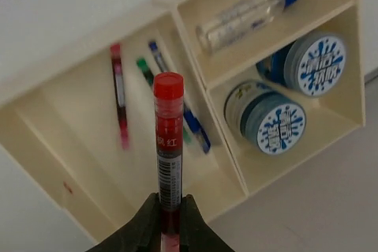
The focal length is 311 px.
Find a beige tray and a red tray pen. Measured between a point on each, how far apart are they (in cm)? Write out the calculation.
Beige tray: at (82, 162), depth ~ 33.9 cm
Red tray pen: at (118, 91), depth ~ 30.9 cm
Difference across the image ~ 8.5 cm
Depth difference = 33.9 - 30.9 = 3.0 cm
Distance = sqrt(difference across the image**2 + depth difference**2) = sqrt(8.5**2 + 3.0**2) = 9.0 cm
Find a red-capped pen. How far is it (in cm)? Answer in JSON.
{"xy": [168, 146], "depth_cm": 10.8}
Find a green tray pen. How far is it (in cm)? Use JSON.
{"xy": [145, 71], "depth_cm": 31.1}
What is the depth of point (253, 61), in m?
0.276
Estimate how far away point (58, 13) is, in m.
0.267
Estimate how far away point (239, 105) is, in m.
0.338
